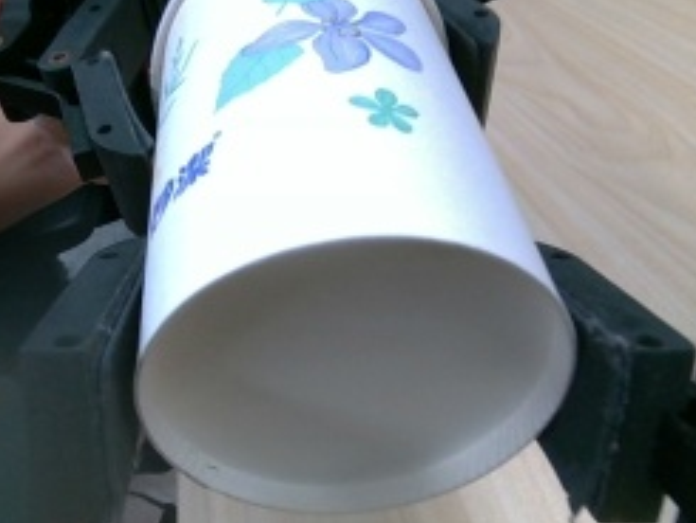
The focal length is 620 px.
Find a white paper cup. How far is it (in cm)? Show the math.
Position in the image: (359, 336)
Edges: (154, 207), (523, 225)
Span in pixels = sqrt((523 - 154)^2 + (225 - 207)^2) = 369 px
Actual span: about 4.0 cm
Depth = focal length * actual span / span in pixels = 620 * 4.0 / 369 = 6.7 cm
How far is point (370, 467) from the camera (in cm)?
7.5
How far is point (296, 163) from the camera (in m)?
0.061
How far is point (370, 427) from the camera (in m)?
0.071
